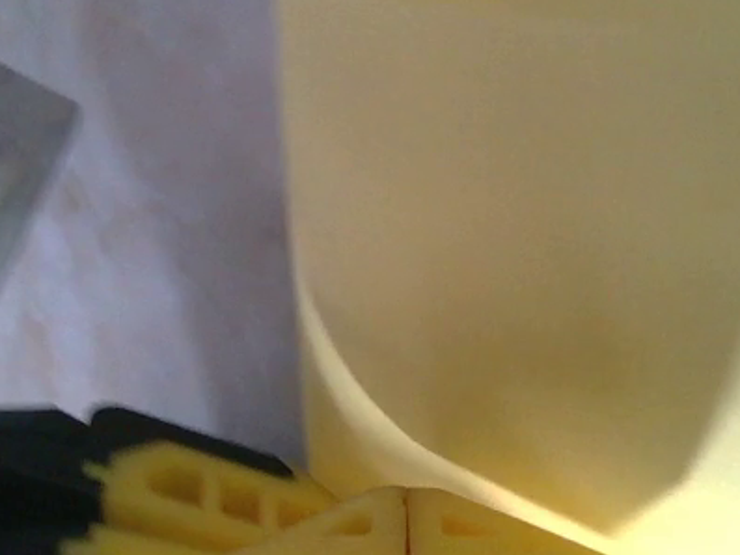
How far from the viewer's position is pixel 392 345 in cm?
13.3

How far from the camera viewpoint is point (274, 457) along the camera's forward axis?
0.146m

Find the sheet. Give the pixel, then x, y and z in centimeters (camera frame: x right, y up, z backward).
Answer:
[548,224], at (2.7, 0.8, -10.9)

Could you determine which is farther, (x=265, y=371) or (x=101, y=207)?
(x=101, y=207)

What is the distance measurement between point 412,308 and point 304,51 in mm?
53

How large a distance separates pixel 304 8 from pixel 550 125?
0.057 m

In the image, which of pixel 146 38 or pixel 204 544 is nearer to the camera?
pixel 204 544

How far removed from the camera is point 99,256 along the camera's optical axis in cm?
20.0

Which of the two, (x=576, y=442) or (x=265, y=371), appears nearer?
(x=576, y=442)

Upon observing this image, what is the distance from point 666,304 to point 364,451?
6.6 centimetres

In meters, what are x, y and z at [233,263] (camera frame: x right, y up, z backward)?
(-0.029, 0.003, -0.161)

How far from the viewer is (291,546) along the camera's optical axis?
0.248ft

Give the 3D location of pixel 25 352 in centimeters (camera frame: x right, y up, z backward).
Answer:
(-11.0, -2.4, -23.9)

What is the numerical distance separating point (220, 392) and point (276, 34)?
0.080 m

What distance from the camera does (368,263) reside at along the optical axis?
13.4 cm

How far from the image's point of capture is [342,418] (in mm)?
144

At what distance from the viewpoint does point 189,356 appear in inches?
6.97

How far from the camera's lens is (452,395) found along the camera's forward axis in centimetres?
12.6
